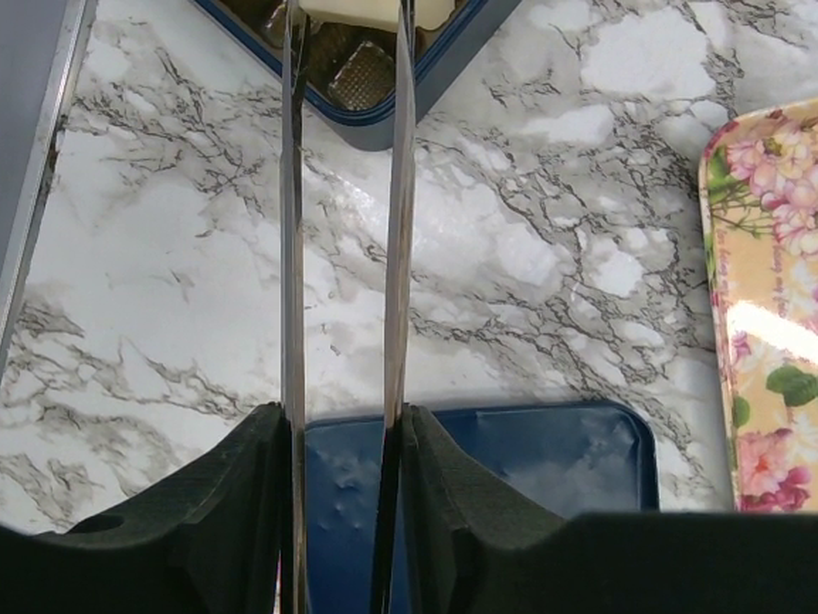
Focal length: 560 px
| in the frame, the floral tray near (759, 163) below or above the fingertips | above |
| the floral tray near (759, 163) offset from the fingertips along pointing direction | 142 mm |
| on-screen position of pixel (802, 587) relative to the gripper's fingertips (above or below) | below |
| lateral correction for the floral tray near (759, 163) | right |
